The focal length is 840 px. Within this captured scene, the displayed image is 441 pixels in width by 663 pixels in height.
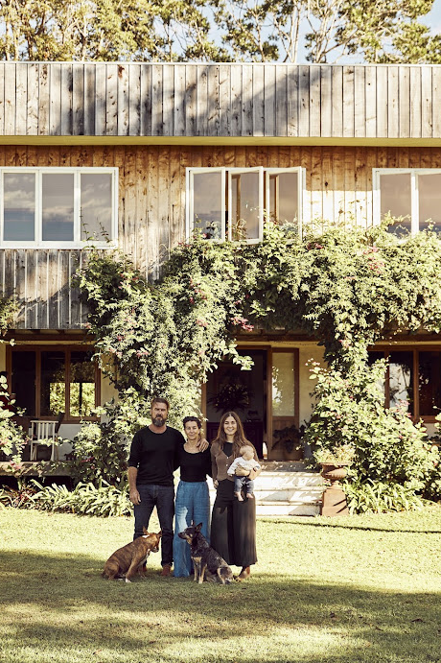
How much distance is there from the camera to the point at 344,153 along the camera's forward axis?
52.1 feet

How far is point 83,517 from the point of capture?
13.5 m

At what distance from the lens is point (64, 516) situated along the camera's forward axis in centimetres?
1364

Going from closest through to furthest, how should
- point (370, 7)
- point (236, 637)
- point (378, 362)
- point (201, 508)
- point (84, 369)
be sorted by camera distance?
1. point (236, 637)
2. point (201, 508)
3. point (378, 362)
4. point (84, 369)
5. point (370, 7)

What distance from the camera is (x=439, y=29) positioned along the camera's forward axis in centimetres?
3108

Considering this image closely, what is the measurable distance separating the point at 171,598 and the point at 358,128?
10.0 metres

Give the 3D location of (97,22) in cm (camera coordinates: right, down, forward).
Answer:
(-436, -1093, 2970)

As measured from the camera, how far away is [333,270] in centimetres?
1435

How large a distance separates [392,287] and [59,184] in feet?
21.0

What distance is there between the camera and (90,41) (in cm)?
2987

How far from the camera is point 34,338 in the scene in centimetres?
1763

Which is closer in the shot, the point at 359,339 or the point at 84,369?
the point at 359,339

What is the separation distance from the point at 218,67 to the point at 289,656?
11.6 m

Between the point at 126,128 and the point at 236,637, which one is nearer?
the point at 236,637

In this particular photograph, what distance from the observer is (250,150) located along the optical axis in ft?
51.8

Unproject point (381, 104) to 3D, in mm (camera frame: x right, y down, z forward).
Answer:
(2925, -4138, 15278)

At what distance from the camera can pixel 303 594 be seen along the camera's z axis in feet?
27.1

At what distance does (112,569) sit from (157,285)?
718 cm

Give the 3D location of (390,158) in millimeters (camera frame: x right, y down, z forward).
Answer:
(3223, -3268, 15884)

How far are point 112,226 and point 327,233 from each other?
13.0 ft

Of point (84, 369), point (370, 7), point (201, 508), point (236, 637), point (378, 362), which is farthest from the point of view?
point (370, 7)

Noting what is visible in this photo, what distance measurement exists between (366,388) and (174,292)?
12.1 ft
